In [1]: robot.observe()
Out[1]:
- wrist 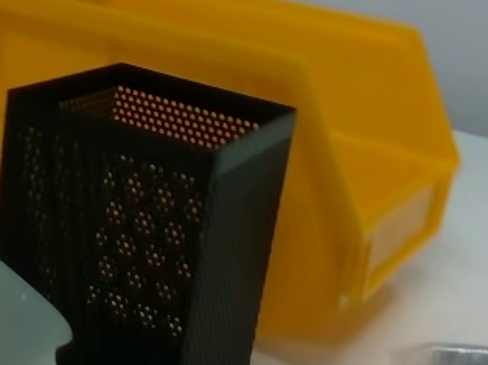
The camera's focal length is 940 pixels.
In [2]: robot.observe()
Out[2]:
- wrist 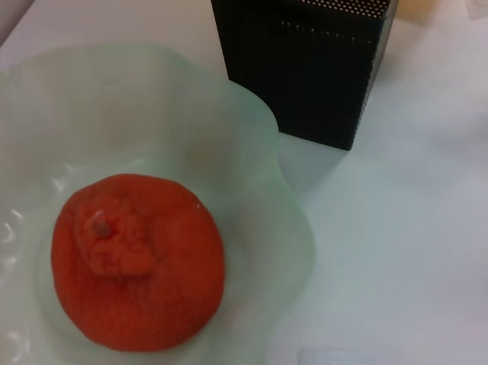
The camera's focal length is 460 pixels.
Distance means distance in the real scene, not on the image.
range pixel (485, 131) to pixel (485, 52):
5.4 centimeters
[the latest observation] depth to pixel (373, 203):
25.4 centimeters
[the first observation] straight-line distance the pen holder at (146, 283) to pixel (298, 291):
11.0 centimeters
